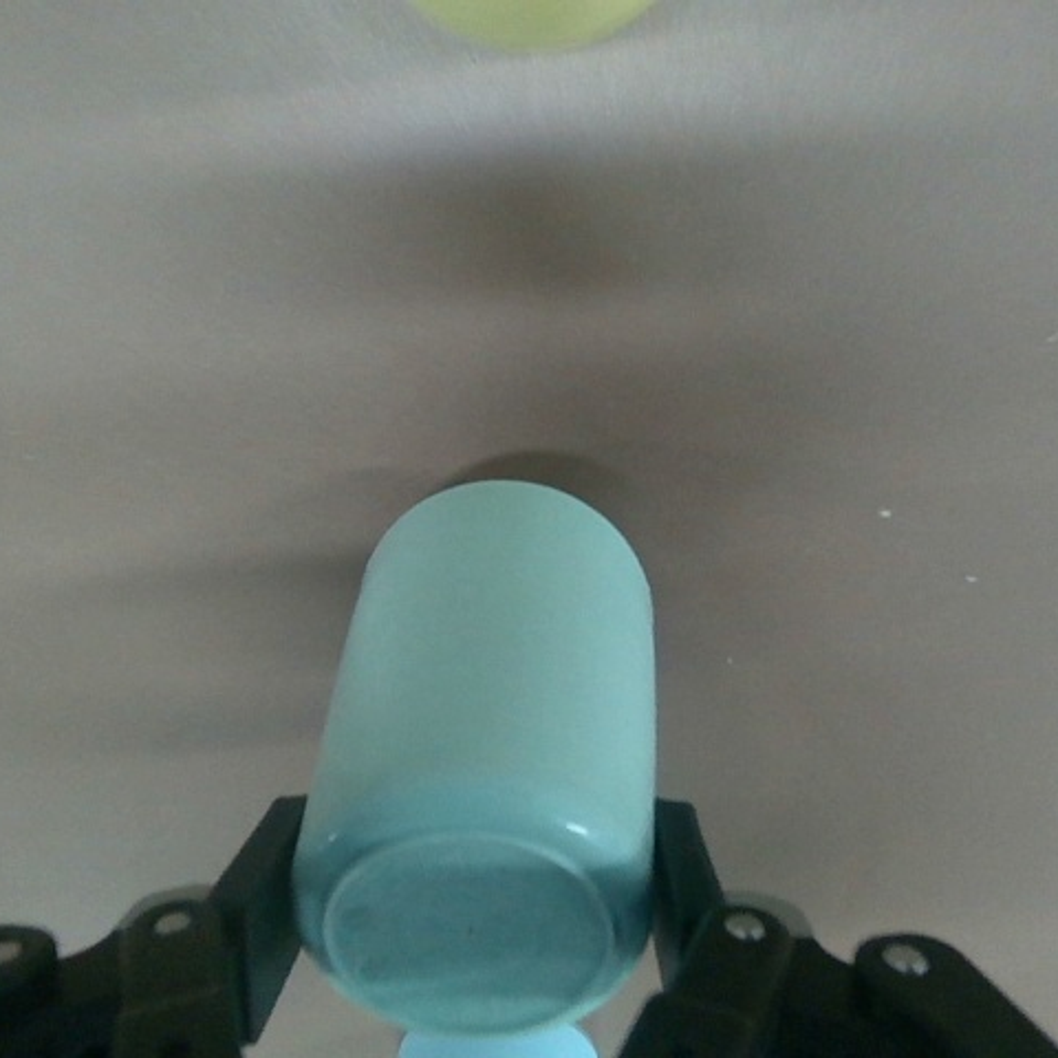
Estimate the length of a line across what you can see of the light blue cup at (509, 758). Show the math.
Actual span ≈ 5.6 cm
Opposite edges: (320, 752), (653, 764)
Apparent span = √((653 - 320)² + (764 - 752)²) = 333 px
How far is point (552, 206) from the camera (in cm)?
18.5
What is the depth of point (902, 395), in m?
0.202
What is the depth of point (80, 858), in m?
0.275
